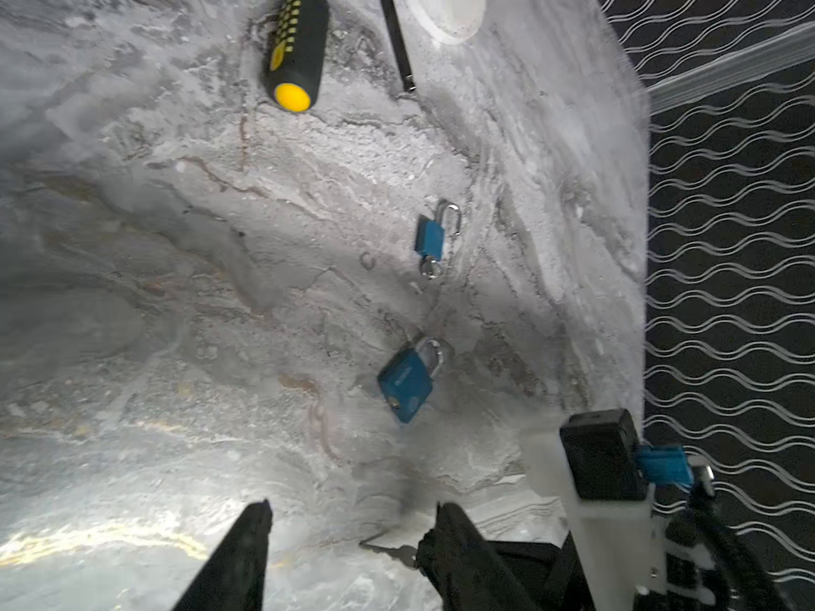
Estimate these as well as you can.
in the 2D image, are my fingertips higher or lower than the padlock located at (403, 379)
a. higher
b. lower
b

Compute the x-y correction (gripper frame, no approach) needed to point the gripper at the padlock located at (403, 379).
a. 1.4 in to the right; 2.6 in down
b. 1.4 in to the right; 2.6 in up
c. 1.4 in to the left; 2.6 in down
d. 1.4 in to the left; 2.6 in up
a

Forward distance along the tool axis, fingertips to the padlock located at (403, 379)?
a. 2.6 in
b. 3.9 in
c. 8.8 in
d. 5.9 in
d

